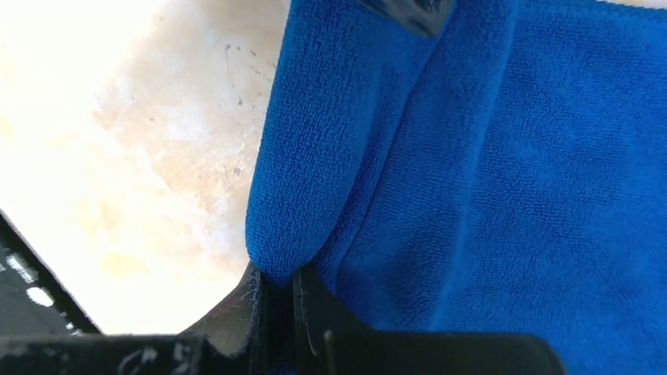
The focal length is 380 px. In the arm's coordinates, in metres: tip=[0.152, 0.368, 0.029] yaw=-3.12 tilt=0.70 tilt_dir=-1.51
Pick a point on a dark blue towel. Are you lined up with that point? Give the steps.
Dark blue towel: at (459, 178)
Going straight down, the gripper lands at: (289, 255)
Offset right in the image ≈ 0.062 m
Offset up in the image ≈ 0.036 m
Image right, in the arm's axes = (cos(yaw), sin(yaw)) = (cos(-3.12), sin(-3.12)) = (-1.000, -0.022)
Image up, in the arm's axes = (-sin(yaw), cos(yaw)) = (0.022, -1.000)
Move = offset right · image right + offset up · image up = 0.062 · (-1.000, -0.022) + 0.036 · (0.022, -1.000) = (-0.061, -0.037) m
Target = tip + move = (0.152, 0.368) + (-0.061, -0.037) = (0.091, 0.331) m
Distance to move = √((-0.061)² + (-0.037)²) = 0.071 m
Lined up (within 0.02 m)? 0.071 ≥ 0.02, so no
